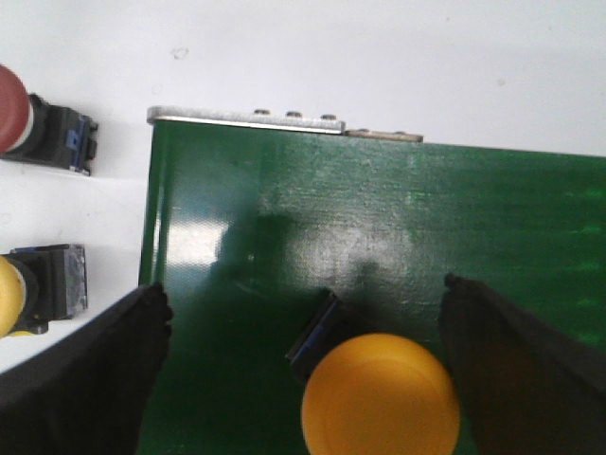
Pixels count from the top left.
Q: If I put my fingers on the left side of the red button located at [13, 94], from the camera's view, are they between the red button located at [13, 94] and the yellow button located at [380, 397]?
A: No.
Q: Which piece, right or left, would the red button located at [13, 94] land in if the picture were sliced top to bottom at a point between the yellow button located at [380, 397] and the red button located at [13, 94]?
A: Left.
